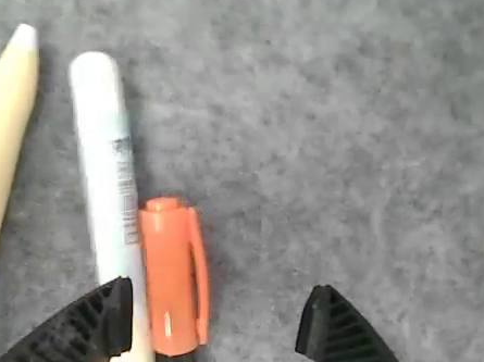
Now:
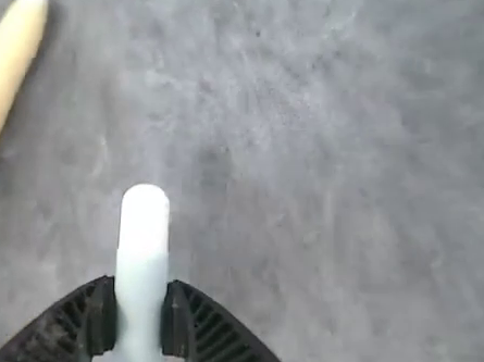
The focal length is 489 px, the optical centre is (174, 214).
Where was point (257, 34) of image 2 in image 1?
[267, 43]
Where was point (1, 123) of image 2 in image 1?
[8, 185]
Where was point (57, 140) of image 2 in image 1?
[69, 193]
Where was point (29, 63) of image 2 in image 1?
[28, 117]
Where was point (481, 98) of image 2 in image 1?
out of view
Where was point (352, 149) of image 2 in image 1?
[397, 153]
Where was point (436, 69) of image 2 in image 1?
[483, 47]
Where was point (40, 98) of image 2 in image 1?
[45, 151]
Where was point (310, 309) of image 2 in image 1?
hidden
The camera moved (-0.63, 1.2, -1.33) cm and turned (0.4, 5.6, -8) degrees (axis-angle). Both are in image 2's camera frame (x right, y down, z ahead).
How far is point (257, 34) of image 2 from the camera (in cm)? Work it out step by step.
Same point in image 1: (267, 43)
Lens distortion: small
Corrected for the turn = (267, 43) rotated by (-0.4, -5.6, 8) degrees = (240, 61)
Shift in y = 61 − 34 = 27 px
Pixels from centre = 61 − 214 = -153 px
Depth = (focal length × move down − pixels from centre × move ahead) / shift = (489 × 1.2 − (-153) × (-1.33)) / 27 = (586.8 − 203.49) / 27 = 383.31 / 27 = 14.2 cm
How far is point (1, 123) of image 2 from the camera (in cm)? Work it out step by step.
Same point in image 1: (8, 185)
Lens distortion: small
Corrected for the turn = (8, 185) rotated by (-0.4, -5.6, 8) degrees = (-41, 160)
Shift in x = -41 − 1 = -42 px
Pixels from centre = -41 − 174 = -215 px
Depth = (focal length × move right − pixels from centre × move ahead) / shift = (489 × (-0.63) − (-215) × (-1.33)) / (-42) = (-308.07 − 285.95) / (-42) = -594.02 / (-42) = 14.1 cm
